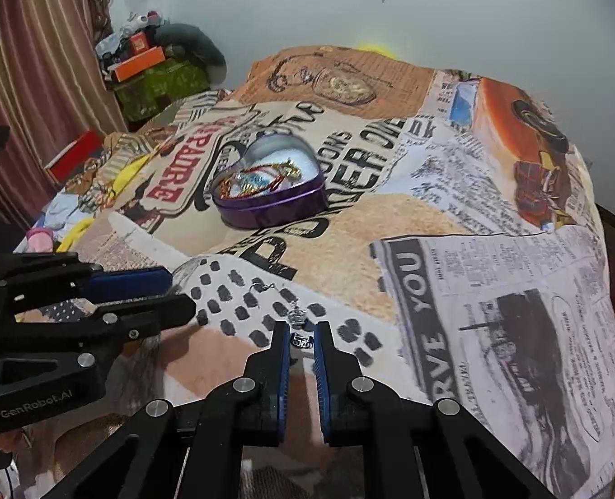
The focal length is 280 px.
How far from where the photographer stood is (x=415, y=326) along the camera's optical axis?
144 mm

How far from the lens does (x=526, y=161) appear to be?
36.6cm

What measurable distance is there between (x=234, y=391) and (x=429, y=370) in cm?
10.4

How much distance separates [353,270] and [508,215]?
0.182m

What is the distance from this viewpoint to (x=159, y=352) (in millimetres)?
134

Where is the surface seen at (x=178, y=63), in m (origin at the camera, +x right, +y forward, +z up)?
(-0.727, 1.224, 1.093)

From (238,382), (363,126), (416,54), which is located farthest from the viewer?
(416,54)

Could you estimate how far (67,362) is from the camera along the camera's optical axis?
0.202 ft

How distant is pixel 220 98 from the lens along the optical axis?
0.897 m

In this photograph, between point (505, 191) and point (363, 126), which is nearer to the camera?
point (505, 191)

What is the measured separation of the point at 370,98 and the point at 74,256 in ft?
1.747

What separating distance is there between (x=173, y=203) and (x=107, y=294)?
6.63 inches

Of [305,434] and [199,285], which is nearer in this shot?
[305,434]

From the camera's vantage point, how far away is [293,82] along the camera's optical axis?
1.643ft

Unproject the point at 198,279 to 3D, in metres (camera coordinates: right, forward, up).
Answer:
(-0.071, 0.172, -0.019)

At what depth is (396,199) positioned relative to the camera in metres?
0.208

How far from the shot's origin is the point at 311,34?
1103 mm

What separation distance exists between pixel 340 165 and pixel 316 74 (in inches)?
14.41

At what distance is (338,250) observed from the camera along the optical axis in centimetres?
17.8

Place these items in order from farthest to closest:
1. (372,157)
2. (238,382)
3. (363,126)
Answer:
(363,126) > (372,157) > (238,382)

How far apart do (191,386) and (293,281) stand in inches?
3.31

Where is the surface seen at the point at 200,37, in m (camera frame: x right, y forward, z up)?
(-0.580, 1.144, 1.204)
